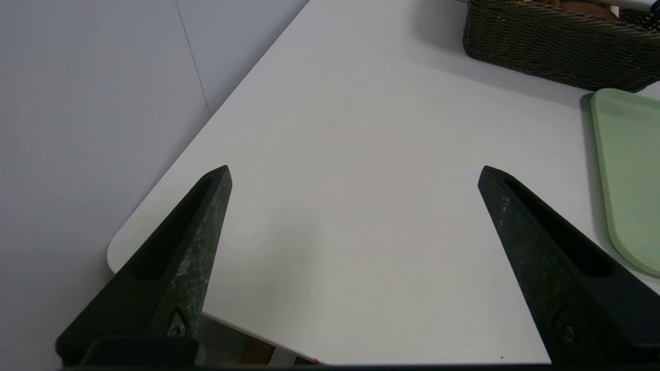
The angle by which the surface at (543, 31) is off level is 66°.
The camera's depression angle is 56°.
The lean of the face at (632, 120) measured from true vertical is 90°.
